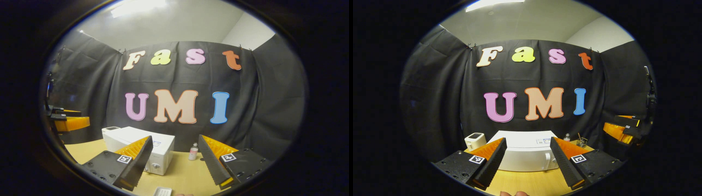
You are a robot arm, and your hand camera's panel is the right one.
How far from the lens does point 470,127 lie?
0.694 meters

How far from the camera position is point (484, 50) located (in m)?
0.781

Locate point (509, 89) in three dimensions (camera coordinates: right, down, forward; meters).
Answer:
(-0.151, -0.102, 0.727)

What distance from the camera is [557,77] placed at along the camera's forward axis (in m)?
0.737

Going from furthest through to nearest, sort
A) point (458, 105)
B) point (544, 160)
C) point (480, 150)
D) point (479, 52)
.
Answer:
point (479, 52)
point (458, 105)
point (544, 160)
point (480, 150)

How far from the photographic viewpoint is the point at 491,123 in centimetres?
71.1

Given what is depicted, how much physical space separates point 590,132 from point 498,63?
1315 millimetres

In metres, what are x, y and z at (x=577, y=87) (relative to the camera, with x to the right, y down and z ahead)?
(0.481, -0.127, 0.732)

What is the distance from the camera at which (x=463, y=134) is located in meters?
0.648

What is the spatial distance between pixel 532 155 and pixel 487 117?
553mm

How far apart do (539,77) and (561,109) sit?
370mm

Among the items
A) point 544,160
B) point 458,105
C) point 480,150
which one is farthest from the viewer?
point 458,105

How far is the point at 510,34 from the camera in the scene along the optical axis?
3.125ft

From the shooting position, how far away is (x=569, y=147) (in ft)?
0.318

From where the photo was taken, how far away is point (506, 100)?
713 millimetres

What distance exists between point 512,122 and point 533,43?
0.959 meters

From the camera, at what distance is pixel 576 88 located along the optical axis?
730 millimetres

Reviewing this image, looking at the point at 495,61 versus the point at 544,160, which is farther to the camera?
the point at 495,61

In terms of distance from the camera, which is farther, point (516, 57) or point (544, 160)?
point (516, 57)

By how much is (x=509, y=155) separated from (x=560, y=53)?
1.077m

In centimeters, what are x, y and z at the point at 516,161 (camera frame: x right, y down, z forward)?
(-5.3, 35.2, 32.9)

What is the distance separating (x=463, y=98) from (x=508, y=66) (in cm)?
58.2

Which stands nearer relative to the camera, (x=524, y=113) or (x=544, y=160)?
(x=544, y=160)
